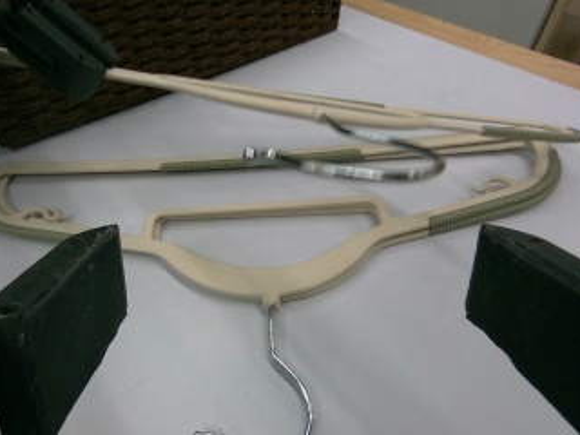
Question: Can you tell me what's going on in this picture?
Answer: Some beige clothes hangers lie on a pale surface in front of a dark woven basket, with dark gripper fingers at the edges of the view.

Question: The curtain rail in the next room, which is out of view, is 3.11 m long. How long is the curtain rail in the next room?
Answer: 3.11 m

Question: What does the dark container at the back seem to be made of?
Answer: Woven wicker or rattan

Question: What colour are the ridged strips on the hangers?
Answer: The ridged strips are olive green.

Question: Tell me how far into the scene the basket seen at column 194, row 37 sits, measured from the camera.
Answer: Estimated at 348 millimeters.

